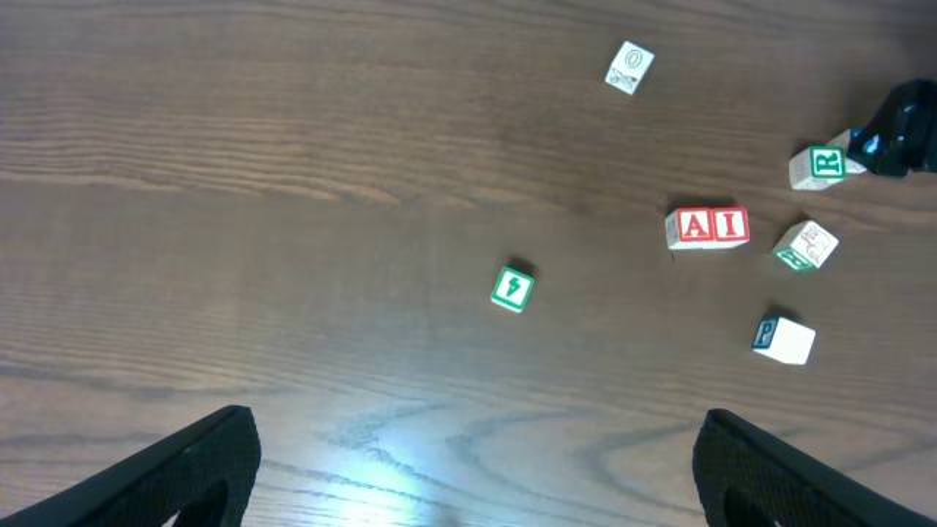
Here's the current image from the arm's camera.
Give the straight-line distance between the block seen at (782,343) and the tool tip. 39.0cm
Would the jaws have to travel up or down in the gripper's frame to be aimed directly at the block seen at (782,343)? down
